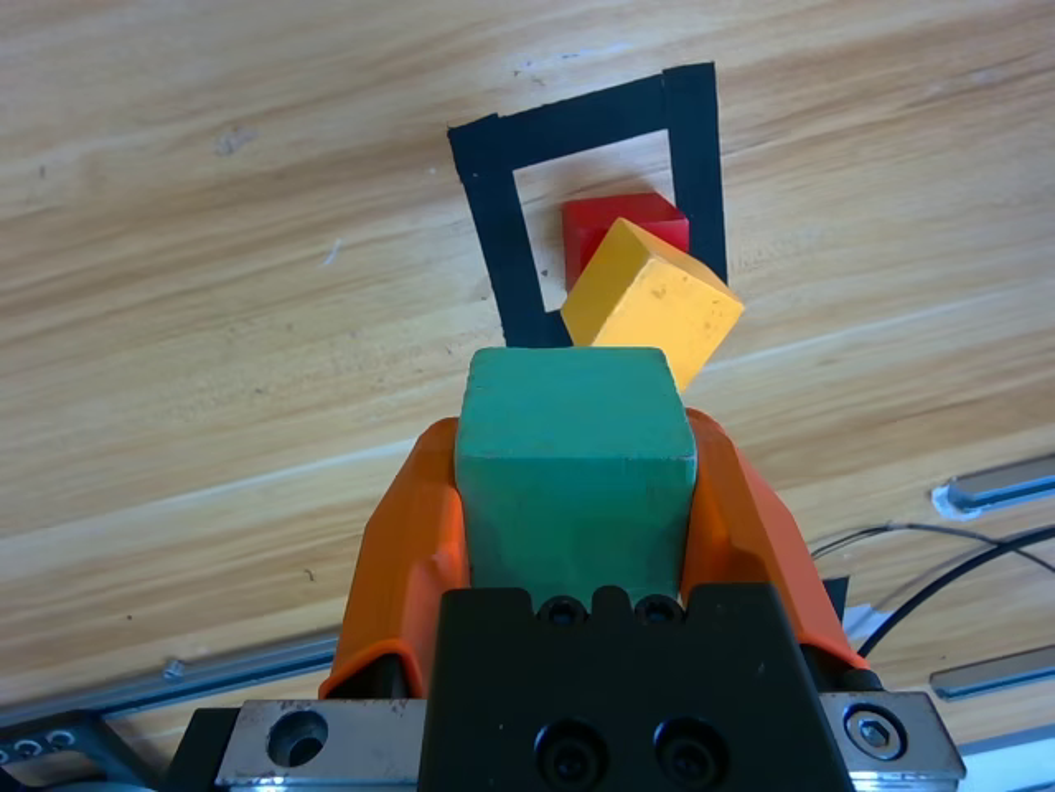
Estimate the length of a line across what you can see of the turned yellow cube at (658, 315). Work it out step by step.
Physical size ~ 5.3 cm
Edges: (583, 272), (716, 348)
Apparent size = sqrt((716 - 583)**2 + (348 - 272)**2) = 153 px
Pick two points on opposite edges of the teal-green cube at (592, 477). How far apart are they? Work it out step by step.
Physical size ~ 4.0 cm
Edges: (457, 477), (694, 477)
Apparent size = 694 - 457 = 237 px
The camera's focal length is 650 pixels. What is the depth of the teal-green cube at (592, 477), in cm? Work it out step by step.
Distance = focal length * physical size / apparent size = 650 * 4.0 / 237 = 11.0 cm
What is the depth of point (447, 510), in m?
0.107
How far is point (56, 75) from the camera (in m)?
0.221
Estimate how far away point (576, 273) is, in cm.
24.5
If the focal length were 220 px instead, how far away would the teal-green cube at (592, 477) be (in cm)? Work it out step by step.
Distance = focal length * physical size / apparent size = 220 * 4.0 / 237 = 3.7 cm
